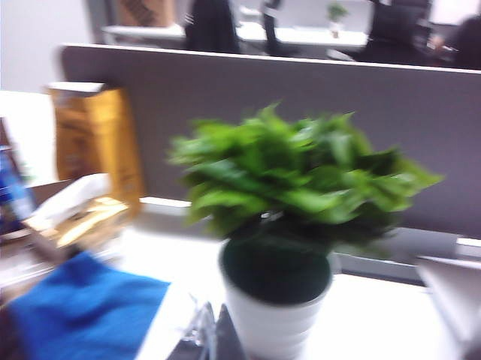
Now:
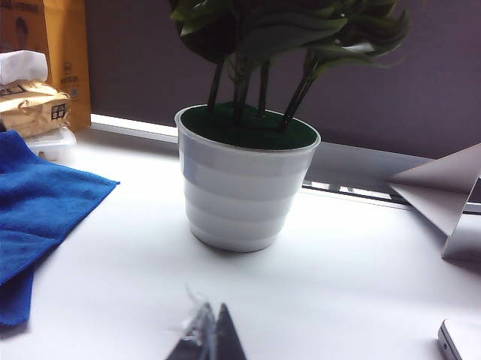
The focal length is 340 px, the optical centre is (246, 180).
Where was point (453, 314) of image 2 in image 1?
out of view
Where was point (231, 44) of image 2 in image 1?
[252, 233]
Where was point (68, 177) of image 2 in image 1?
[133, 286]
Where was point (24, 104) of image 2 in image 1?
[95, 224]
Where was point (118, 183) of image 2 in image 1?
[170, 283]
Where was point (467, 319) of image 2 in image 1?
out of view
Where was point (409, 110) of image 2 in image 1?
[431, 188]
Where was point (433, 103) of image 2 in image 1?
[455, 181]
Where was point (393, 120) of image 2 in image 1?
[416, 196]
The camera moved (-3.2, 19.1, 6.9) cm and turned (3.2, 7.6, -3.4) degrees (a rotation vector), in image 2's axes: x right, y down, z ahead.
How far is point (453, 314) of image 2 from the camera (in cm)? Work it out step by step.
In image 1: out of view, so can't triangulate
Depth by eye ≈ 33.8 cm
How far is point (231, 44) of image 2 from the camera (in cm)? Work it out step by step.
In image 1: (252, 233)
Lens distortion: small
Without the rotation = (252, 233) rotated by (-3.2, -7.6, 3.4) degrees = (203, 252)
Parallax in y = 252 - 44 = 208 px
Pixels from centre = 252 - 180 = 72 px
Depth = (focal length · move down - pixels from centre · move ahead) / parallax = (340 · 19.1 - 72 · 6.9) / 208 = (6494 - 496.8) / 208 = 5997.2 / 208 = 28.8 cm
